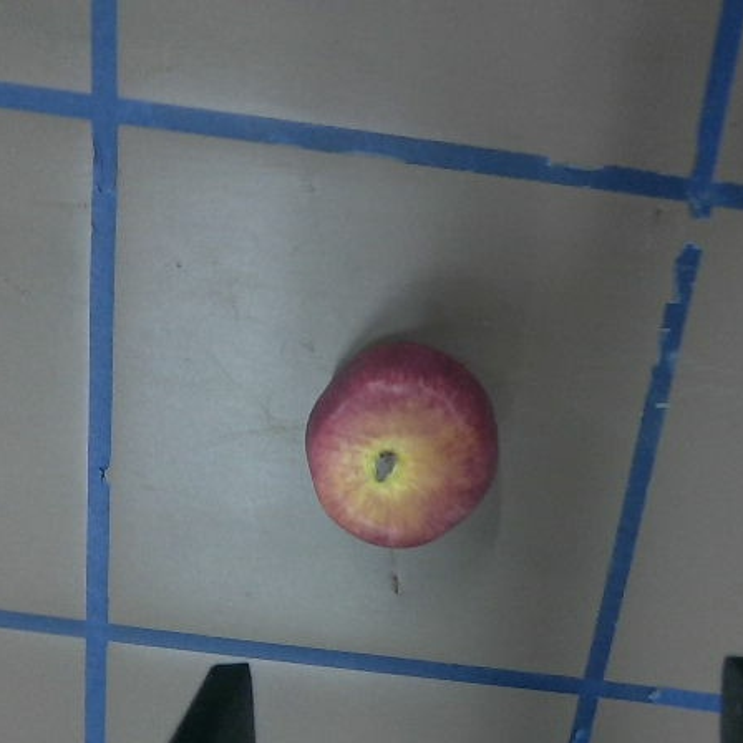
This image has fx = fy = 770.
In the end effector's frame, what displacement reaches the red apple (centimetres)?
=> 2.1 left, 3.5 up and 12.0 forward
